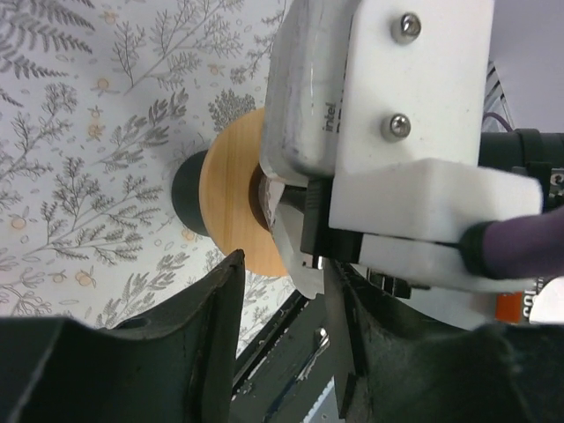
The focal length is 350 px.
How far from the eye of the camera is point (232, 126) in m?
0.217

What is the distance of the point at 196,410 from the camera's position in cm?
7.2

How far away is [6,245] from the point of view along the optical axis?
0.271 metres

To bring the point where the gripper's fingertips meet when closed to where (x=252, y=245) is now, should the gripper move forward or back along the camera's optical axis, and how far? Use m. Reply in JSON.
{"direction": "forward", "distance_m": 0.082}

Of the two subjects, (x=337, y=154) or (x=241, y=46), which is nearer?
(x=337, y=154)

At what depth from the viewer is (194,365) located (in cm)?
6.6

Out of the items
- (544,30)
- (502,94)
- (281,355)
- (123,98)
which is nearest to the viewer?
(123,98)

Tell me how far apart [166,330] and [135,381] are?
16 mm

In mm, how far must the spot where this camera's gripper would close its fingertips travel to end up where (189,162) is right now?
223

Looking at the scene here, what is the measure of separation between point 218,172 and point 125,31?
0.194 m

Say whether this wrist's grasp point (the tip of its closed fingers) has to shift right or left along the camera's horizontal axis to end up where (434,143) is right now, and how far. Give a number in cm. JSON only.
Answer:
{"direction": "right", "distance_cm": 3.2}

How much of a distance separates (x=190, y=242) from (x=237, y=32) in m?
0.228

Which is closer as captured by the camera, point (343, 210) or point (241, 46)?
point (343, 210)

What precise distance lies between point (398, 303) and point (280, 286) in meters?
0.343

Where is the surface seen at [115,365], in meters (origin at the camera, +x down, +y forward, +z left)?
(0.019, 0.043, 0.022)

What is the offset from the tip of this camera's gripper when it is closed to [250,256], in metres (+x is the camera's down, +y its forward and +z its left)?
(0.010, 0.082, 0.022)

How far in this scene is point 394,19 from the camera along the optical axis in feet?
0.219

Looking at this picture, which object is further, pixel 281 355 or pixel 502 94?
pixel 502 94

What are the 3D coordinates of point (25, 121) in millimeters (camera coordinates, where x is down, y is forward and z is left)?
(-73, 271, 208)

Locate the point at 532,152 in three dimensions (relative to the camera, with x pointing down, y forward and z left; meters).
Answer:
(-0.022, 0.126, -0.091)

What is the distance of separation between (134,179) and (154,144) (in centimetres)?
3.8

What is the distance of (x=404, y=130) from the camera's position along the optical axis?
0.217ft

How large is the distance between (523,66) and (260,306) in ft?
2.108

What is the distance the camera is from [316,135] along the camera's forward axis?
6.6 cm

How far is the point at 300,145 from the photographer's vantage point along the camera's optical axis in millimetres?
66

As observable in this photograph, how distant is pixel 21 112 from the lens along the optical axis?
0.885 ft

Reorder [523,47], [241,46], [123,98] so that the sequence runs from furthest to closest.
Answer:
[523,47]
[241,46]
[123,98]
